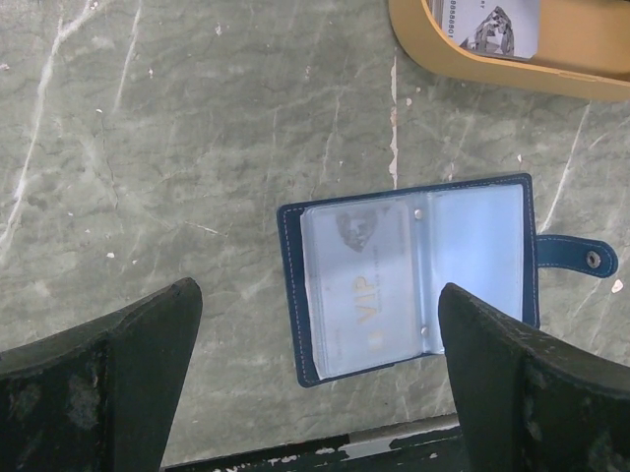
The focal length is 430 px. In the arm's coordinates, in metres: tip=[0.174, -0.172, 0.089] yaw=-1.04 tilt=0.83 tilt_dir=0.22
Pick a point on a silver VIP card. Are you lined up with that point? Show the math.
Silver VIP card: pixel (358, 251)
Going straight down, the gripper lands at: (275, 255)
Error right in the picture ≈ 0.043 m
Error up in the picture ≈ 0.002 m
Picture right, in the arm's axes = (cos(yaw), sin(yaw)) = (cos(-1.04), sin(-1.04)) = (0.506, -0.862)
Picture up, in the arm's axes = (-sin(yaw), cos(yaw)) = (0.862, 0.506)
Move = error right × picture right + error up × picture up = 0.043 × (0.506, -0.862) + 0.002 × (0.862, 0.506) = (0.023, -0.036) m
Target = tip + move = (0.174, -0.172) + (0.023, -0.036) = (0.197, -0.208) m
Distance to move = √(0.023² + (-0.036)²) = 0.043 m
Lined up (within 0.02 m)? 0.043 ≥ 0.02, so no
